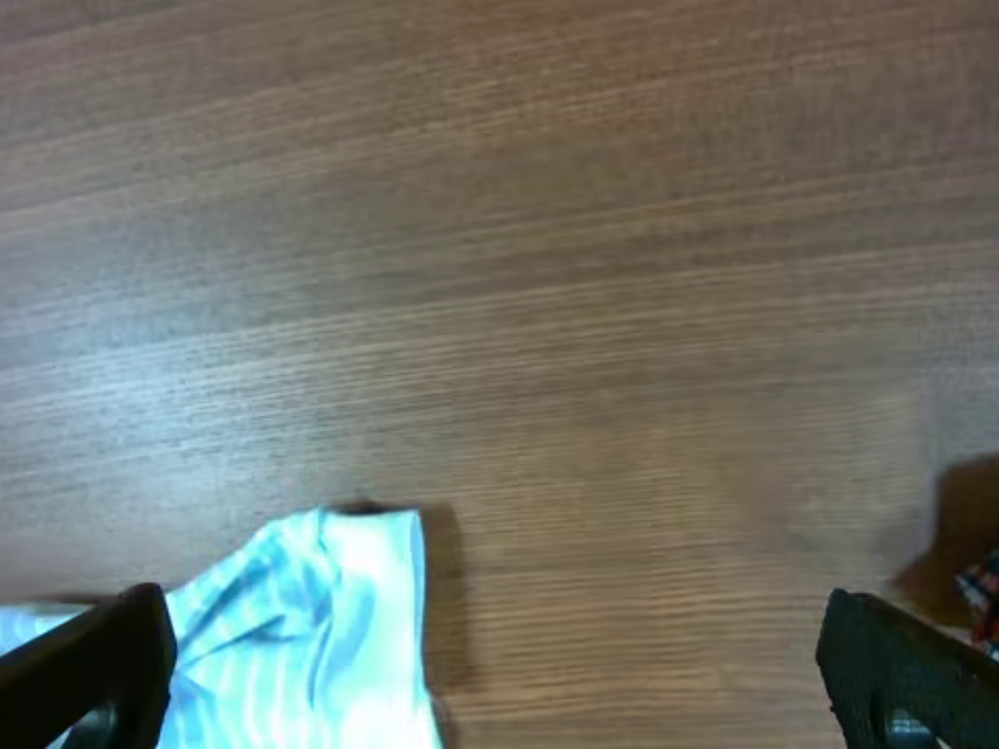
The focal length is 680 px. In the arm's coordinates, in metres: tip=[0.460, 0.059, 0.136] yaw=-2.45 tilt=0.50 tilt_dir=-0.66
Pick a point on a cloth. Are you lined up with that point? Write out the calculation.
Cloth: pixel (298, 675)
Where the gripper would land: (561, 494)
Offset right in the picture ≈ -0.095 m
Offset up in the picture ≈ -0.067 m
Picture right, in the arm's axes = (cos(yaw), sin(yaw)) = (cos(-2.45), sin(-2.45)) = (-0.770, -0.638)
Picture up, in the arm's axes = (-sin(yaw), cos(yaw)) = (0.638, -0.770)
Move = offset right * picture right + offset up * picture up = -0.095 * (-0.770, -0.638) + (-0.067) * (0.638, -0.770) = (0.030, 0.112) m
Target = tip + move = (0.460, 0.059) + (0.030, 0.112) = (0.490, 0.171) m
Distance to move = sqrt(0.030^2 + 0.112^2) = 0.116 m
Lined up (within 0.02 m)? 0.116 >= 0.02, so no
